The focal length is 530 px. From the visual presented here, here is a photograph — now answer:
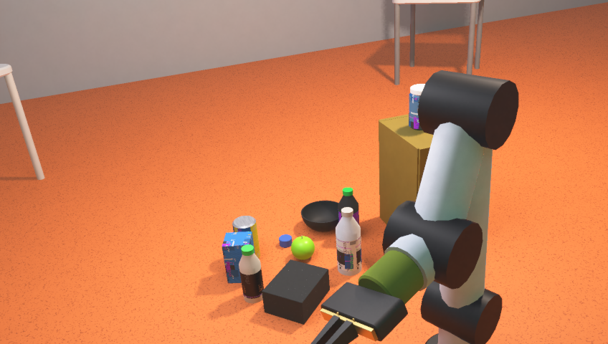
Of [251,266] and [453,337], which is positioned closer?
[453,337]

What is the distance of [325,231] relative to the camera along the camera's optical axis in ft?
5.233

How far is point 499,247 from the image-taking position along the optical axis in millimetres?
1482

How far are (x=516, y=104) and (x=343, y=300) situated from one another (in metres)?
0.409

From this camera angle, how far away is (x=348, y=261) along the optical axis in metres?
1.396

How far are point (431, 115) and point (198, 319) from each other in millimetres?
796

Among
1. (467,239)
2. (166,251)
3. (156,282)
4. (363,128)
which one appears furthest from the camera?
(363,128)

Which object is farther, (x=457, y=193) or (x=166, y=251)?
(x=166, y=251)

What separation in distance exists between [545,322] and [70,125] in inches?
93.07

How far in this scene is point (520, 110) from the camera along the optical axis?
2.438m

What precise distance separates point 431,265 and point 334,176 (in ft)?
3.864

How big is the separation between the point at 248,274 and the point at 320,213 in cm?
44.2

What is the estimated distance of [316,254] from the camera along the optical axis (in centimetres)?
151.5

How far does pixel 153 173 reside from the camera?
6.909 feet

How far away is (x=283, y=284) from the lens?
129.5 cm

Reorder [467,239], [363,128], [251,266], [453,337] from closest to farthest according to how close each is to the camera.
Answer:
1. [467,239]
2. [453,337]
3. [251,266]
4. [363,128]

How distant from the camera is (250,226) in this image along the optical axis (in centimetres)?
145.4

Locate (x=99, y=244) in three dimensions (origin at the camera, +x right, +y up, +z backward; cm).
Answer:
(-63.7, -22.4, -165.4)

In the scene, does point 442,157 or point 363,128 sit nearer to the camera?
point 442,157

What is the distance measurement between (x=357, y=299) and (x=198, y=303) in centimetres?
70.2

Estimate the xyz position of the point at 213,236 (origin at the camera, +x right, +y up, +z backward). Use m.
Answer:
(-0.281, -0.199, -1.647)

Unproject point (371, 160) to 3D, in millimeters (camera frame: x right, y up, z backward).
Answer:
(260, 46, -2065)

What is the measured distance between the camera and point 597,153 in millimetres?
1976
